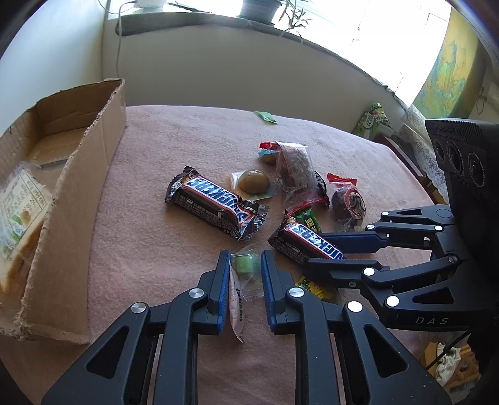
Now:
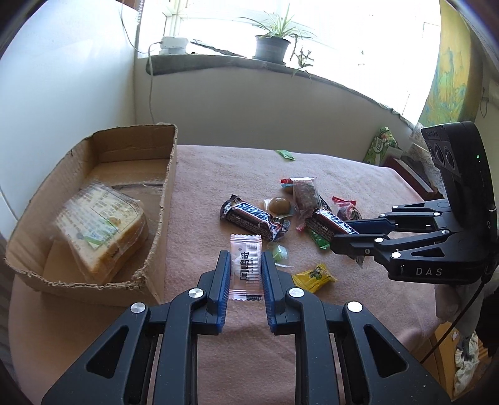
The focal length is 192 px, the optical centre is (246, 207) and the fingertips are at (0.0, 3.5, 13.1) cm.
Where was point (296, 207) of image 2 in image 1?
[280, 182]
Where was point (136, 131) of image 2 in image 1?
[80, 92]
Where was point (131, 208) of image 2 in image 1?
[33, 200]
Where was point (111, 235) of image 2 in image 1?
[18, 240]
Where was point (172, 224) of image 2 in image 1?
[102, 212]
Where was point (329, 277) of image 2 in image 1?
[319, 290]
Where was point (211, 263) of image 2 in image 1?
[148, 273]
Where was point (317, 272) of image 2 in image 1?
[304, 285]
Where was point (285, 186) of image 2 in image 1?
[264, 154]
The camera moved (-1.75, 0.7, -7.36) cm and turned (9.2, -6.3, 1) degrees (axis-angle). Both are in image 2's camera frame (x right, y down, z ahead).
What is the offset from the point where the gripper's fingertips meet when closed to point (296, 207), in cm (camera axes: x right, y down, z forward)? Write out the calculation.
Match in image 1: (280, 182)
Lens distortion: small
Without the rotation = (280, 182) rotated by (-9.2, 6.3, -1) degrees = (302, 212)
Shift in x = 302 - 296 = 6 px, too small to triangulate
Depth by eye: about 24.4 cm
Right of the camera = (x - centre x) * depth / focal length = (296 - 246) * 24.4 / 192 = 6.4 cm
Down from the camera = (y - centre y) * depth / focal length = (207 - 207) * 24.4 / 192 = 0.0 cm
From the fingertips = (right, down, depth) - fingertips = (6.4, 0.0, 24.4) - (0.0, 3.5, 13.1) = (6.4, -3.5, 11.3) cm
Between the fingers? no
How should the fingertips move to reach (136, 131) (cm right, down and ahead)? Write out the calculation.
Match in image 1: (80, 92)
Lens distortion: too large to triangulate
Depth by eye: about 25.5 cm
Right of the camera: about -17.6 cm
Down from the camera: about -12.3 cm
From the fingertips = (right, down, depth) - fingertips = (-17.6, -12.3, 25.5) - (0.0, 3.5, 13.1) = (-17.6, -15.8, 12.4) cm
Between the fingers? no
